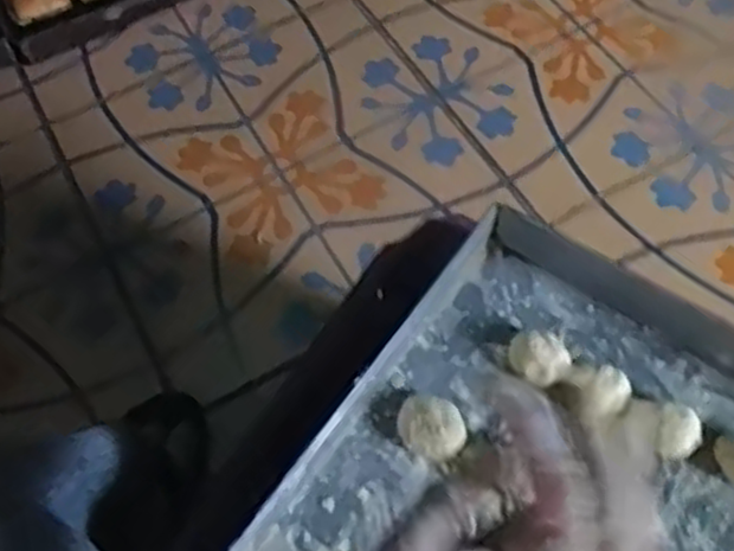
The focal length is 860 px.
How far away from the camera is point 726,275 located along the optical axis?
1.066m

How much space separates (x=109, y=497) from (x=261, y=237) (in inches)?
14.10

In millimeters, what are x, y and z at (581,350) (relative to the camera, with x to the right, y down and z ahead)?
(174, 58, 721)

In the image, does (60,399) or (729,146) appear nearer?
(60,399)

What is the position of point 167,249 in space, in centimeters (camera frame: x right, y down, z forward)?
(-26.4, -3.7, 111.6)

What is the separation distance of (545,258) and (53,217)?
2.272 ft

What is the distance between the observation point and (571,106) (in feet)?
3.898

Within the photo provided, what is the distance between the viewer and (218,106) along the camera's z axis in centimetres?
121.1

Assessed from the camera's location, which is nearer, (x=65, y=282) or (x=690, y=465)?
(x=690, y=465)

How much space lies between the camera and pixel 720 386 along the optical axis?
696mm

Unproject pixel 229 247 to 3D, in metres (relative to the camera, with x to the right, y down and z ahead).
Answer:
(-0.179, -0.039, 1.093)

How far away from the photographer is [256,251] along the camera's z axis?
109.0 centimetres

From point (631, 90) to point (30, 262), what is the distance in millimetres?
851

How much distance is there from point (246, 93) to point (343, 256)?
0.314 m

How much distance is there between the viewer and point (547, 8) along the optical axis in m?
1.277

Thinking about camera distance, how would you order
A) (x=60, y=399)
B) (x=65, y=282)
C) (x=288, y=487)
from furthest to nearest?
(x=65, y=282) > (x=60, y=399) > (x=288, y=487)

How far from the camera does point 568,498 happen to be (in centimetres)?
33.2

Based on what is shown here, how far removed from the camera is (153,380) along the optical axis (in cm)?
99.4

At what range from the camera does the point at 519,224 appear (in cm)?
73.6

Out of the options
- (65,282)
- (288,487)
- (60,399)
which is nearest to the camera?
(288,487)

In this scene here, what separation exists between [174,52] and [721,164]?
77.6 centimetres

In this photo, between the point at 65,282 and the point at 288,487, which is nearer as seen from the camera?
the point at 288,487

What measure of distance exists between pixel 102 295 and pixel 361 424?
1.854 ft
